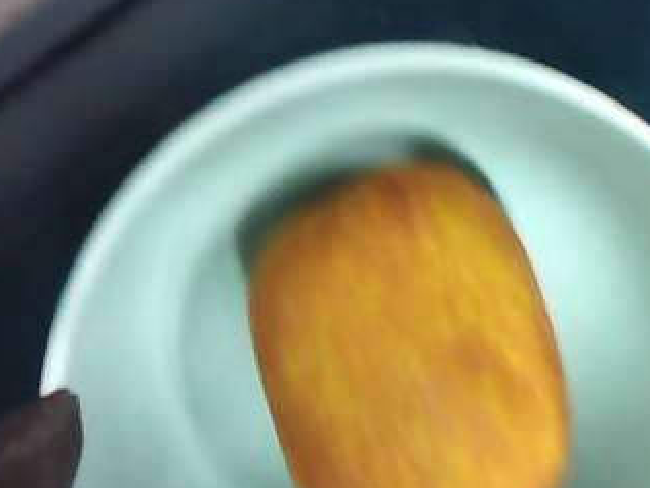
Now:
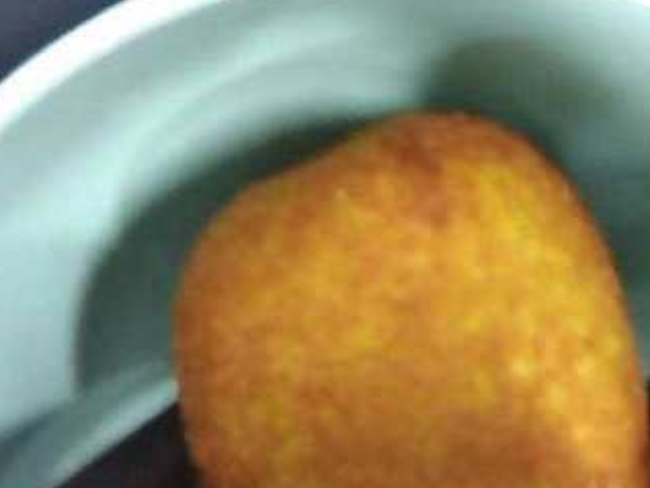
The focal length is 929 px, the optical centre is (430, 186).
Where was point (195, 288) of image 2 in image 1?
[271, 267]
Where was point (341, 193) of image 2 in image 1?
[363, 206]
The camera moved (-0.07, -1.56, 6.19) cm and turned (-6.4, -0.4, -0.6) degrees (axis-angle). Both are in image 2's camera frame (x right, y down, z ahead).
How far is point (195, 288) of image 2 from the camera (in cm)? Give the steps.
In image 1: (271, 267)
Lens distortion: small
With the camera's turn undone = (271, 267) rotated by (6.4, 0.4, 0.6) degrees = (278, 161)
Shift in y = 161 - 288 = -127 px
Pixels from centre = 161 - 186 = -25 px
Depth = (focal length × move down - pixels from centre × move ahead) / shift = (929 × (-1.56) - (-25) × 6.19) / (-127) = (-1449.24 - (-154.75)) / (-127) = -1294.49 / (-127) = 10.2 cm
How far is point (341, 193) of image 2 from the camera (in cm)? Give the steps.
In image 1: (363, 206)
Lens distortion: small
With the camera's turn undone = (363, 206) rotated by (6.4, 0.4, 0.6) degrees = (370, 101)
Shift in y = 101 - 193 = -92 px
Pixels from centre = 101 - 186 = -85 px
Depth = (focal length × move down - pixels from centre × move ahead) / shift = (929 × (-1.56) - (-85) × 6.19) / (-92) = (-1449.24 - (-526.15)) / (-92) = -923.09 / (-92) = 10.0 cm
